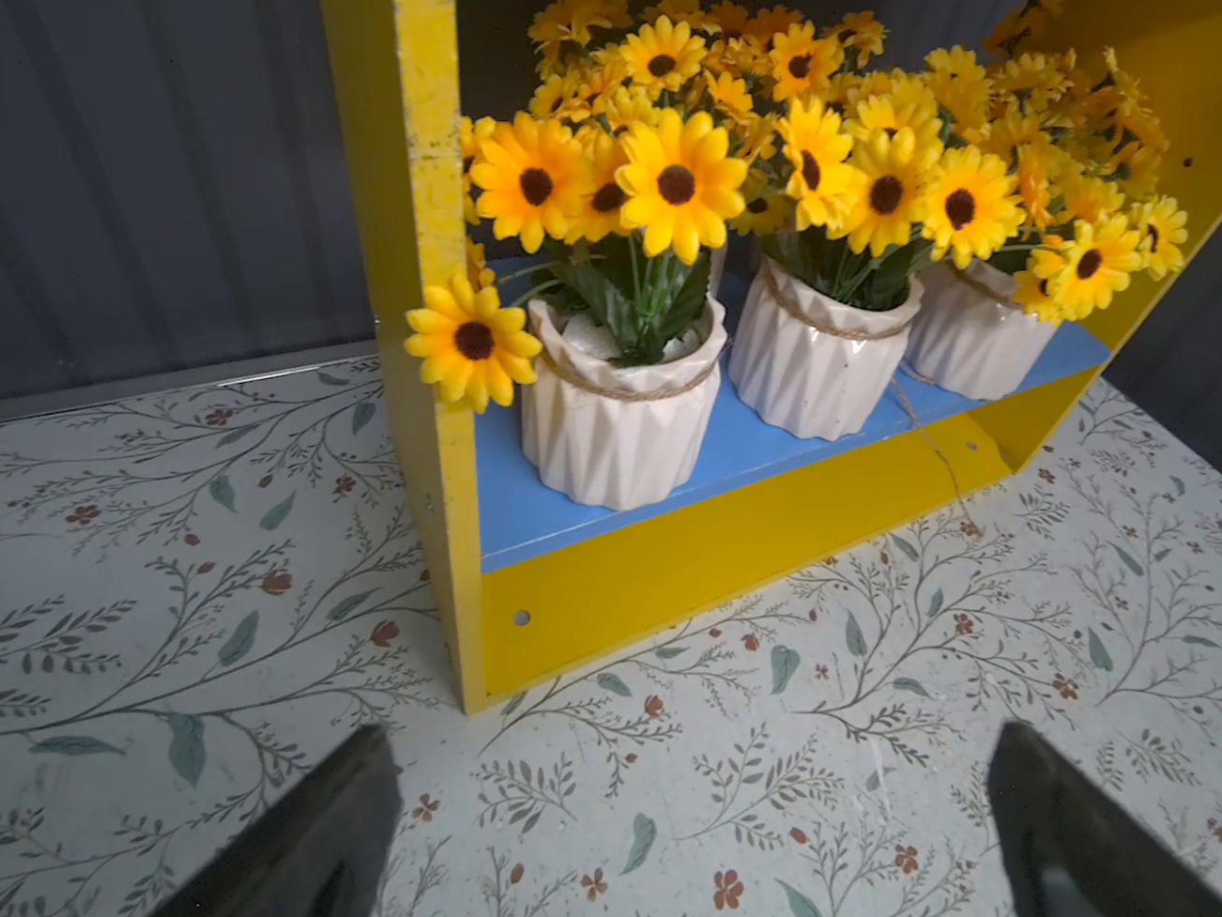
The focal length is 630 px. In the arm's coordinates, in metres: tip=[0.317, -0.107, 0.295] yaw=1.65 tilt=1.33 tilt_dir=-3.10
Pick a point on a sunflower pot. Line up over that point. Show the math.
Sunflower pot: pixel (817, 352)
Spot straight below the gripper: below the image
Gap right in the image ≈ 0.079 m
Gap up in the image ≈ 0.214 m
Image right, in the arm's axes = (cos(yaw), sin(yaw)) = (cos(1.65), sin(1.65)) = (-0.079, 0.997)
Image up, in the arm's axes = (-sin(yaw), cos(yaw)) = (-0.997, -0.079)
Move = gap right × image right + gap up × image up = 0.079 × (-0.079, 0.997) + 0.214 × (-0.997, -0.079) = (-0.220, 0.062) m
New position = tip + move = (0.317, -0.107) + (-0.220, 0.062) = (0.097, -0.045) m
Length of the move = √((-0.220)² + 0.062²) = 0.229 m
Lined up before moving (within 0.02 m)? 0.229 ≥ 0.02, so no
